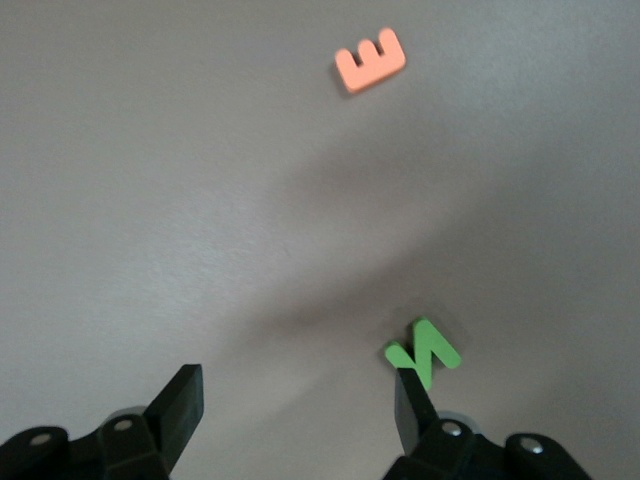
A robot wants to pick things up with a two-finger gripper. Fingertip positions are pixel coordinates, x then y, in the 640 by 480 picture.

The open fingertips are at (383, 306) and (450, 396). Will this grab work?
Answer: Yes

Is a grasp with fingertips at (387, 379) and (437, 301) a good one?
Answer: Yes

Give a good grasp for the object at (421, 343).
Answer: [[377, 379], [463, 326]]

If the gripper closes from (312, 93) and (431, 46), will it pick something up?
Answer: Yes

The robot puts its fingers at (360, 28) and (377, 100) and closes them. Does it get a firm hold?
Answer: Yes

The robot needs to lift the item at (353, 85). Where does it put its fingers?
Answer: [[352, 24], [386, 104]]

